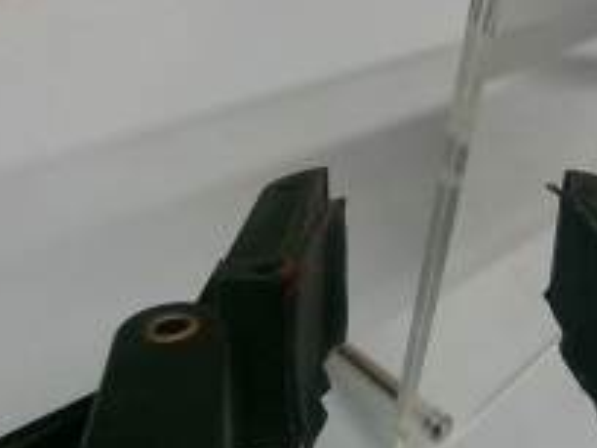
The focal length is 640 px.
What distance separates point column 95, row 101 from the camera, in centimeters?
26.8 cm.
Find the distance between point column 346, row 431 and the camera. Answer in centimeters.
18.1 cm.
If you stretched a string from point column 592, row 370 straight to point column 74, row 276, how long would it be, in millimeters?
163 mm.
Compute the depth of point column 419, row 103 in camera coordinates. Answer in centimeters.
31.0 cm.
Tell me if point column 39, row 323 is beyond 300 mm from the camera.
No.
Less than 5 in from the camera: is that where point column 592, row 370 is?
Yes.
